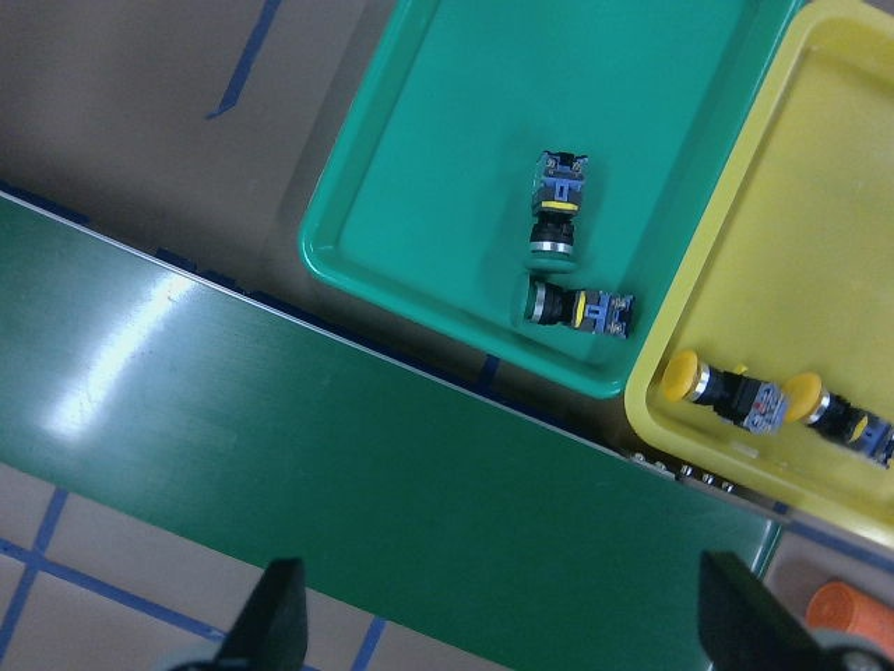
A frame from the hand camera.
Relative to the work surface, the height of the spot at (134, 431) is 2.7 in.
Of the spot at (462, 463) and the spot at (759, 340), the spot at (462, 463) is higher.
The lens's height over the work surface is 18.4 in.
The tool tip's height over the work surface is 12.2 in.
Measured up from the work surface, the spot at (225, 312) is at 2.7 in.
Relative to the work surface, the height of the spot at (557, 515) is 2.8 in.
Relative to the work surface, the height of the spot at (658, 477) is 2.8 in.
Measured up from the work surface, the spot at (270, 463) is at 2.7 in.
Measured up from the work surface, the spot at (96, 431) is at 2.7 in.
